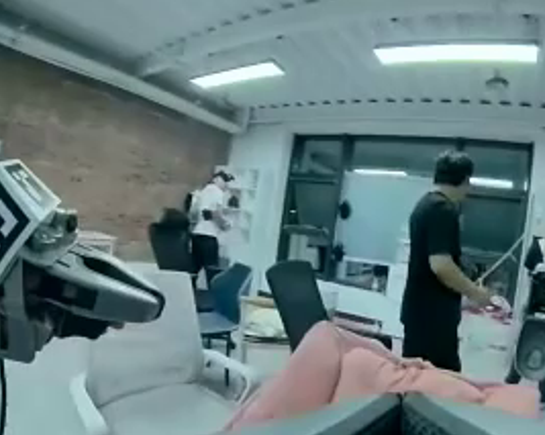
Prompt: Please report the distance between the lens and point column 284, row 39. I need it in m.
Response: Approx. 2.960 meters

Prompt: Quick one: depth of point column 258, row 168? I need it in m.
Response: Approx. 4.895 meters

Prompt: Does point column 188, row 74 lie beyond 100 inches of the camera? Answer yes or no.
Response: Yes

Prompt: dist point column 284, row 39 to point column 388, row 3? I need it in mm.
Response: Approx. 1305 millimeters

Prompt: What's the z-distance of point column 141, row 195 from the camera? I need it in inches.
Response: Approx. 179.2 inches

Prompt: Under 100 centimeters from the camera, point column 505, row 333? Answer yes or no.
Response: No

